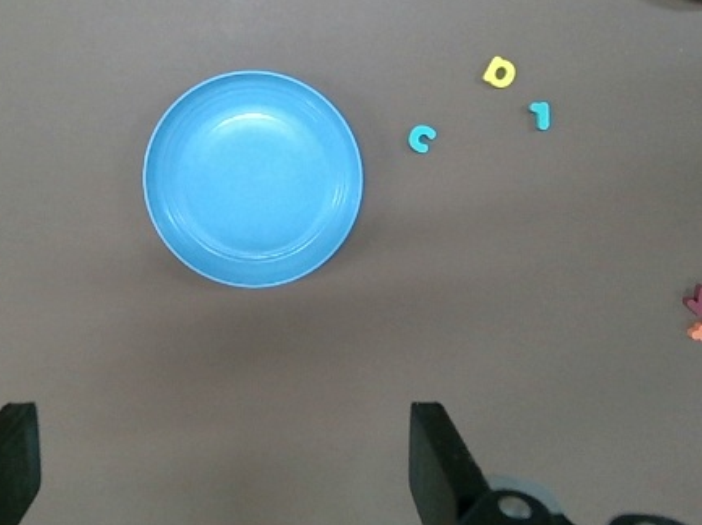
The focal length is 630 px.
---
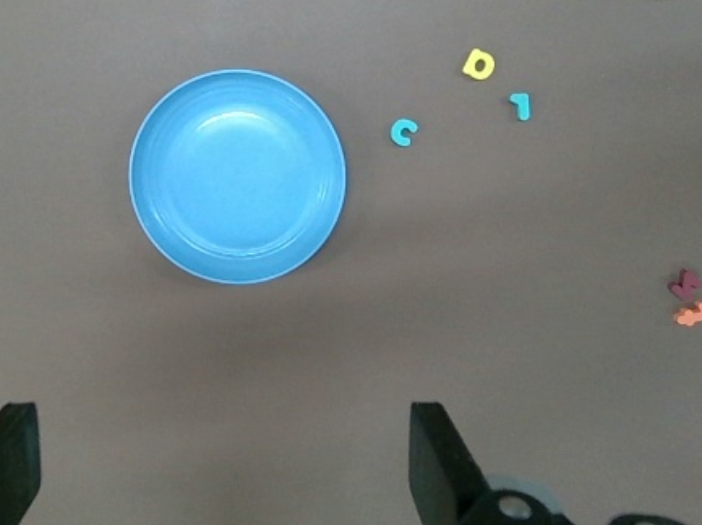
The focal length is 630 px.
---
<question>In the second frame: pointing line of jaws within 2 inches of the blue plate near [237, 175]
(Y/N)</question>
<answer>Y</answer>
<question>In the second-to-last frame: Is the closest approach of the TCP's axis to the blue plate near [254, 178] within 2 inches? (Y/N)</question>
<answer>Y</answer>
